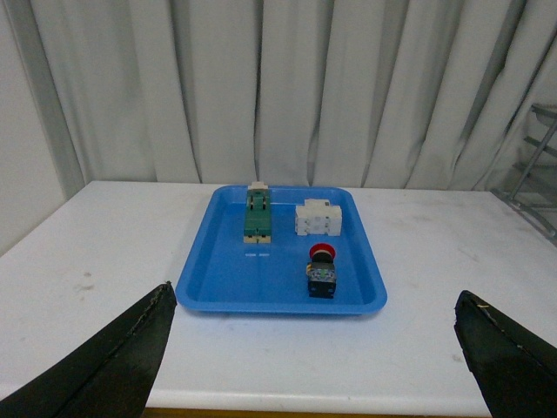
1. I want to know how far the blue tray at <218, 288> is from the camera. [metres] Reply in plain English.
The range from the camera to the blue tray at <218, 288> is 0.480 metres.
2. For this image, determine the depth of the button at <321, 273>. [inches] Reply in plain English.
Relative to the camera, the button at <321, 273> sits at a depth of 18.2 inches.
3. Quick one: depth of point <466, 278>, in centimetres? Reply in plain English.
The z-distance from the camera to point <466, 278> is 51.2 centimetres.
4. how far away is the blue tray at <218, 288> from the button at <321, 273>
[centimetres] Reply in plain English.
Measured in 3D, the distance from the button at <321, 273> to the blue tray at <218, 288> is 14.3 centimetres.
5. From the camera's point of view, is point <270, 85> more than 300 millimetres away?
yes
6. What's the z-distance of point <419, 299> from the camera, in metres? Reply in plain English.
The camera sees point <419, 299> at a depth of 0.473 metres.
